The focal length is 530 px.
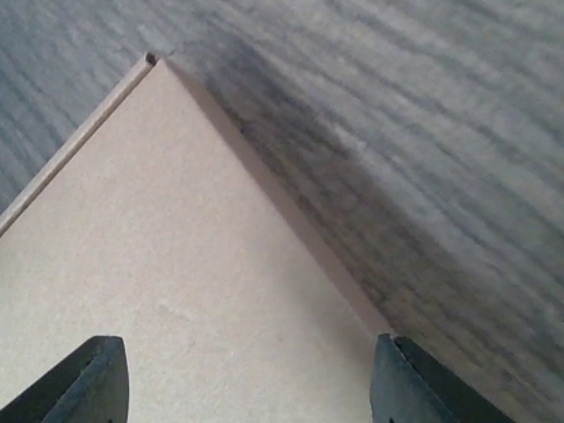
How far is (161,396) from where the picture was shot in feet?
0.47

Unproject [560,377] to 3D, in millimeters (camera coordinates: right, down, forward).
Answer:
(67, 40, 136)

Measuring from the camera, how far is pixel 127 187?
15.5cm

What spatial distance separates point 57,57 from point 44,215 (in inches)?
3.43

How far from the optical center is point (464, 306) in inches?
5.75

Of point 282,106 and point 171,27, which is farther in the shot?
point 171,27

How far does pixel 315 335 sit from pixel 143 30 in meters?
0.14

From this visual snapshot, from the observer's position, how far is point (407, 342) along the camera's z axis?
92 mm

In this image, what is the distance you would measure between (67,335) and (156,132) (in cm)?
6.7

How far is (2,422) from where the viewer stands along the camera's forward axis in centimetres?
6.2

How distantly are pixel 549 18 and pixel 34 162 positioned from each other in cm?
19.4

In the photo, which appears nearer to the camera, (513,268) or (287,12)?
(513,268)

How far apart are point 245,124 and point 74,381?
118 millimetres

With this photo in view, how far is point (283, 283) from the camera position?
13.4 centimetres

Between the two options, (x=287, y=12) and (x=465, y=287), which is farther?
(x=287, y=12)

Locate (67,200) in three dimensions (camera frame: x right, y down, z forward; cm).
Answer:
(-6.8, -0.3, 16.4)

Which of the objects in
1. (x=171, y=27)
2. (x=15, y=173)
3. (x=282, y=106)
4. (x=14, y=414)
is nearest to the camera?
(x=14, y=414)

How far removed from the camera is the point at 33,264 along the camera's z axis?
0.17 m

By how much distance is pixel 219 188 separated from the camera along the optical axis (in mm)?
143

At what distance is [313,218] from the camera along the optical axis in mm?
165

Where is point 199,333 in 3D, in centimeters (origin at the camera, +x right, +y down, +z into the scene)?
(-2.2, 3.2, 14.0)

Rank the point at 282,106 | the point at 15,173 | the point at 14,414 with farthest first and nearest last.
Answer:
1. the point at 15,173
2. the point at 282,106
3. the point at 14,414

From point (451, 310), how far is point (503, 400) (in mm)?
24
